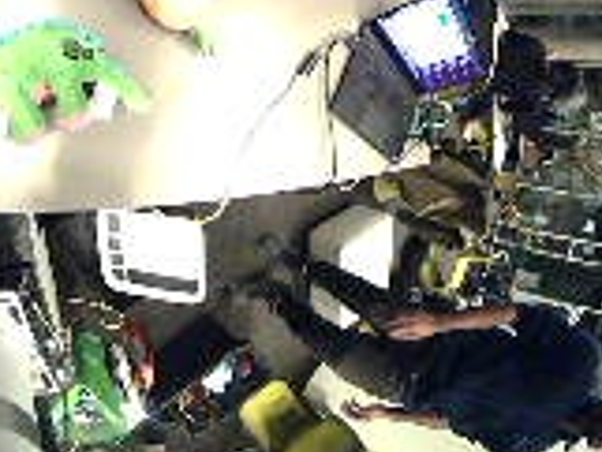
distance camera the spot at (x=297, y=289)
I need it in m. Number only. 1.781
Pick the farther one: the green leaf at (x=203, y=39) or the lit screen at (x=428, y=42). lit screen
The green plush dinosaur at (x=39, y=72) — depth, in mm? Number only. 186
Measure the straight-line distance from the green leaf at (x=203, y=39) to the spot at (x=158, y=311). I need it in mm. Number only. 1264
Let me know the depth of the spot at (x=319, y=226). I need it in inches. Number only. 65.3
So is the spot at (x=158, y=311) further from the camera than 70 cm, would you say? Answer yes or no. Yes.
